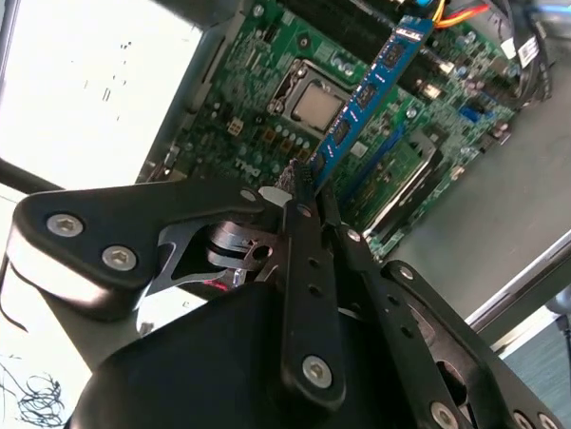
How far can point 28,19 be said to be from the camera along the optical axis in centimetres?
16.8

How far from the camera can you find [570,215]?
0.818 feet

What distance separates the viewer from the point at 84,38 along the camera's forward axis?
0.568 feet

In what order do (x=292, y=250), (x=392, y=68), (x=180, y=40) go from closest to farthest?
(x=292, y=250) → (x=392, y=68) → (x=180, y=40)

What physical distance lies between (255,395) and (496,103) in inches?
13.73

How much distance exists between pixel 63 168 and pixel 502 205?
31.9cm

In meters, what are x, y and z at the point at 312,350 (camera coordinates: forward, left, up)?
(0.070, -0.005, -0.025)

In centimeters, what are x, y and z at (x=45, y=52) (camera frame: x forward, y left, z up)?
(17.6, 11.5, 7.7)

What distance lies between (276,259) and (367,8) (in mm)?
257

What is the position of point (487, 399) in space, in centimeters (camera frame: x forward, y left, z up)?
(8.8, -4.7, -4.3)

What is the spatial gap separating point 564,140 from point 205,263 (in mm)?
297

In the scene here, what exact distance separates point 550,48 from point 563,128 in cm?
6.7

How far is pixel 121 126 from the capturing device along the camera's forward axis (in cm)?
19.5

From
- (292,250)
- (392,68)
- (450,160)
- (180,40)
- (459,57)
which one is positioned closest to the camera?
(292,250)

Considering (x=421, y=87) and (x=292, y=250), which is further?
(x=421, y=87)

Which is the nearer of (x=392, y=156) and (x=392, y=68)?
(x=392, y=68)

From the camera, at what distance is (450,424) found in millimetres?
67

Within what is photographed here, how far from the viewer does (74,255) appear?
7.0 cm

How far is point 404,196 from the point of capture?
300 mm

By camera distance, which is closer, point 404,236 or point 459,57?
point 459,57

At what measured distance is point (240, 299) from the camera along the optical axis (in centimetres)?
8.4

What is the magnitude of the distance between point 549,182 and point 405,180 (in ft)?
0.34

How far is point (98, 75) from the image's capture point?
0.596ft
